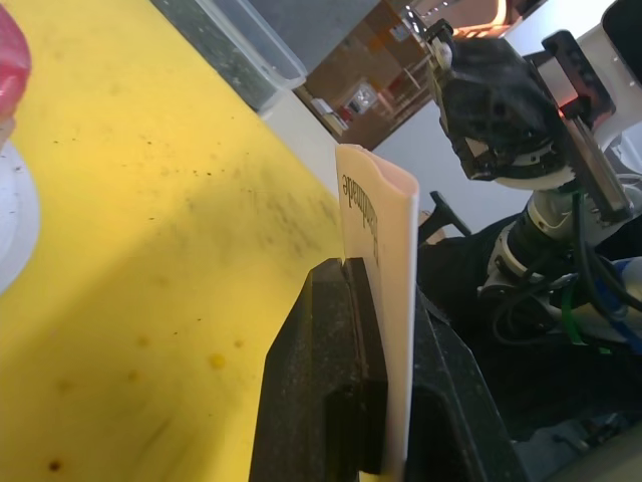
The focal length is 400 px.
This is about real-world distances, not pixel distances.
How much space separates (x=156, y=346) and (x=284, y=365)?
0.12 metres

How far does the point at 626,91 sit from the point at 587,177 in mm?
40

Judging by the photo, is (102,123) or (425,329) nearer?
(425,329)

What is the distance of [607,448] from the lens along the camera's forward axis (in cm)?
23.2

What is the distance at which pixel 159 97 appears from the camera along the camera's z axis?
0.27 meters

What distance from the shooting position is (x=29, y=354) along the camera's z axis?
124mm

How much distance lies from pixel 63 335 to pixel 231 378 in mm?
70

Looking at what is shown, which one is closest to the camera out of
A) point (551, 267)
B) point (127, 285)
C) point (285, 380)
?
point (285, 380)

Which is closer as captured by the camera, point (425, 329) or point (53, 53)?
point (425, 329)

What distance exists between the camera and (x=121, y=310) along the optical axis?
0.16 m

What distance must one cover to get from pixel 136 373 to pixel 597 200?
0.632ft

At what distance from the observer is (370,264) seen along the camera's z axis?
2.88 inches

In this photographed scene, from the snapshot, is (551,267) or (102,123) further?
(551,267)

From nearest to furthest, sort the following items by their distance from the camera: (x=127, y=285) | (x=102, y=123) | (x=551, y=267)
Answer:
(x=127, y=285)
(x=102, y=123)
(x=551, y=267)

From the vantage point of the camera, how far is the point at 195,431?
0.491ft

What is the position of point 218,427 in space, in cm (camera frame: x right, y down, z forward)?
(-4.1, 7.3, 15.9)

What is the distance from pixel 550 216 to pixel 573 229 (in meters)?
0.02

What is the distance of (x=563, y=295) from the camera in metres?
0.32

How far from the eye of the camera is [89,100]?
214 mm

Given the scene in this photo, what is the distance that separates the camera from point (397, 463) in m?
0.06

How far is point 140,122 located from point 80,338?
14.8 cm

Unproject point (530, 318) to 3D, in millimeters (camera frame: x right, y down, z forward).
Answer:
(191, 67, 360)

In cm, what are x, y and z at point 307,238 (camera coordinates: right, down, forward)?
(-1.0, -0.5, 31.0)
